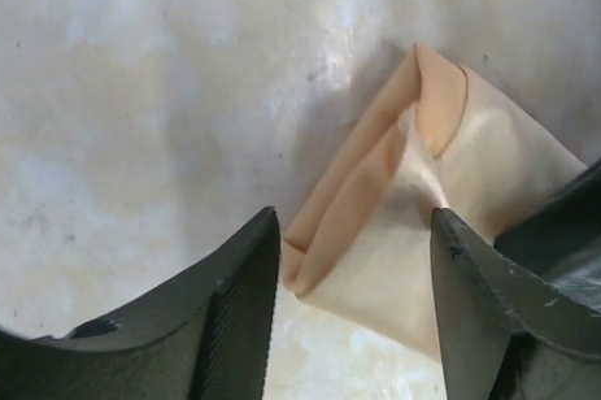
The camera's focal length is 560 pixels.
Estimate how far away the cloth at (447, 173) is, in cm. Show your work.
Real span ≈ 8.2 cm
Edges: (339, 315), (506, 97)
Span in the image = √((506 - 339)² + (315 - 97)²) = 275 px
Depth = focal length × real span / span in the image = 560 × 8.2 / 275 = 16.7 cm
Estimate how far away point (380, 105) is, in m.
0.170
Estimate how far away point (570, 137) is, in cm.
21.2
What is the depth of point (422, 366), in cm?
20.3
